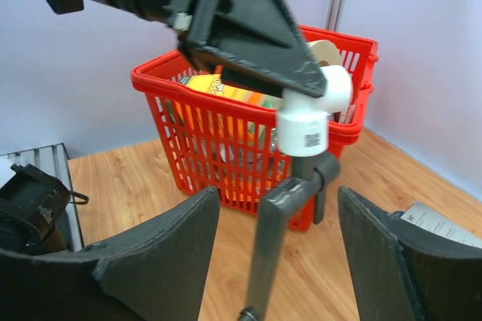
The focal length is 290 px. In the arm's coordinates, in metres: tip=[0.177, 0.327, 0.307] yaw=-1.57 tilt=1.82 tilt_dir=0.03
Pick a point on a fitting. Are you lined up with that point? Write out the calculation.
Fitting: at (309, 114)
Going straight down, the gripper lands: below the image
Gap right in the image ≈ 0.023 m
Gap up in the image ≈ 0.062 m
Image right, in the arm's axes = (cos(yaw), sin(yaw)) = (cos(-1.57), sin(-1.57)) = (0.001, -1.000)
Image up, in the arm's axes = (-sin(yaw), cos(yaw)) = (1.000, 0.001)
Move = gap right × image right + gap up × image up = 0.023 × (0.001, -1.000) + 0.062 × (1.000, 0.001) = (0.062, -0.023) m
New position = tip + move = (0.177, 0.327) + (0.062, -0.023) = (0.239, 0.304) m
Distance to move = √(0.062² + (-0.023)²) = 0.066 m
Lined up (within 0.02 m)? 0.066 ≥ 0.02, so no
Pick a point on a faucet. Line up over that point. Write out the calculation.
Faucet: at (274, 227)
Going straight down, the gripper lands: below the image
Gap right in the image ≈ 0.007 m
Gap up in the image ≈ 0.024 m
Image right, in the arm's axes = (cos(yaw), sin(yaw)) = (cos(-1.57), sin(-1.57)) = (0.001, -1.000)
Image up, in the arm's axes = (-sin(yaw), cos(yaw)) = (1.000, 0.001)
Move = gap right × image right + gap up × image up = 0.007 × (0.001, -1.000) + 0.024 × (1.000, 0.001) = (0.024, -0.007) m
New position = tip + move = (0.177, 0.327) + (0.024, -0.007) = (0.201, 0.320) m
Distance to move = √(0.024² + (-0.007)²) = 0.025 m
Lined up before moving (within 0.02 m)? 0.025 ≥ 0.02, so no
